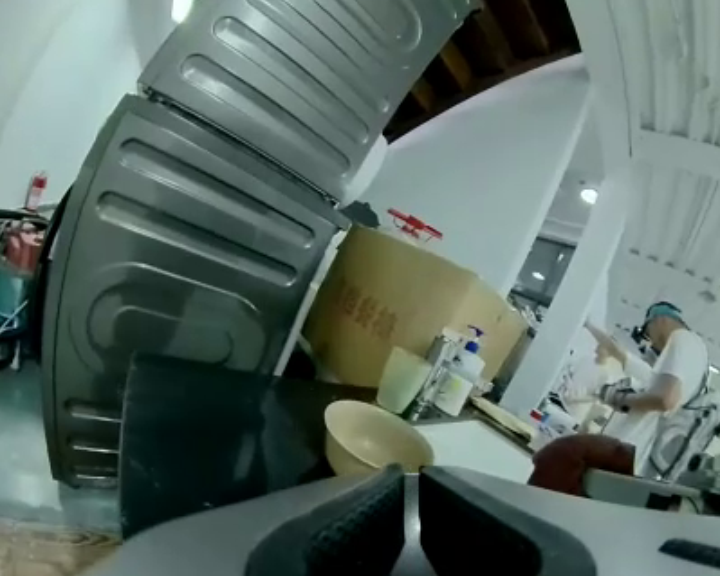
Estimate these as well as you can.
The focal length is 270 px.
- Give the depth of the surface at x=536, y=273 relative to the camera. (in inches)
- 182.7 inches
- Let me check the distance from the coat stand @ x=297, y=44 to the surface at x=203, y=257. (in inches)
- I can't spot any coat stand.
- Depth comparison between the surface at x=387, y=289 and the bowl @ x=376, y=434: which is farther?
- the surface at x=387, y=289
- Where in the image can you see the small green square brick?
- This photo doesn't show any small green square brick.
